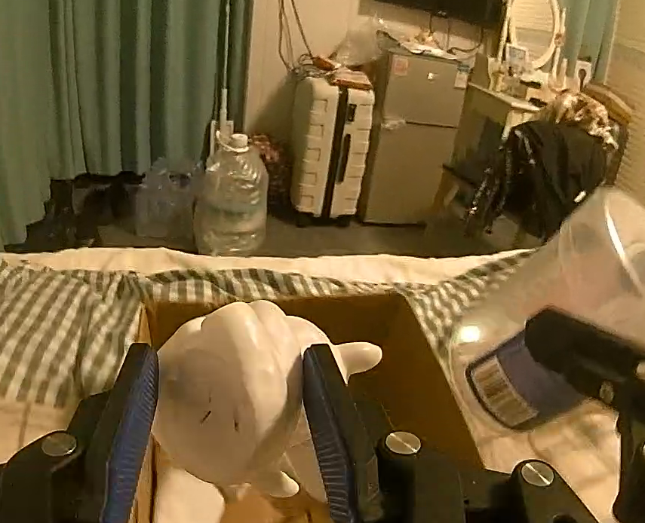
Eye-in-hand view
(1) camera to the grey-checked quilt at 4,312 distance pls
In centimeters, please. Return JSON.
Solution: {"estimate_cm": 38.2}
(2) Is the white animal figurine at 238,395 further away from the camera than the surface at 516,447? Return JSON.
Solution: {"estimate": false}
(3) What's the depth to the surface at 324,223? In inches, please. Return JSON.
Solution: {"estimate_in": 83.7}
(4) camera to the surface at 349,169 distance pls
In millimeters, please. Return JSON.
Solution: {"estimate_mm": 1961}
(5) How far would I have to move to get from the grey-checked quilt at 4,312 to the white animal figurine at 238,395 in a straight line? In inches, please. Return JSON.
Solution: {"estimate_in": 15.8}
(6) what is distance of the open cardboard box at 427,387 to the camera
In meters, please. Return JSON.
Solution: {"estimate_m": 0.351}
